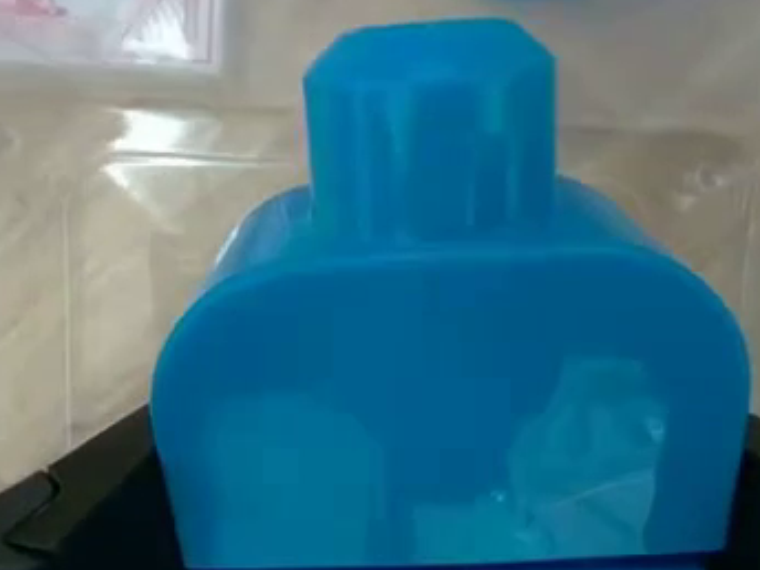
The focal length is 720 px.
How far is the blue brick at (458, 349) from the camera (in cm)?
7.4
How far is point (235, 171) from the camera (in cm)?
18.5
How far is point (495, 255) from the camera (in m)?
0.070
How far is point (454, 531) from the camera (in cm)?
7.9
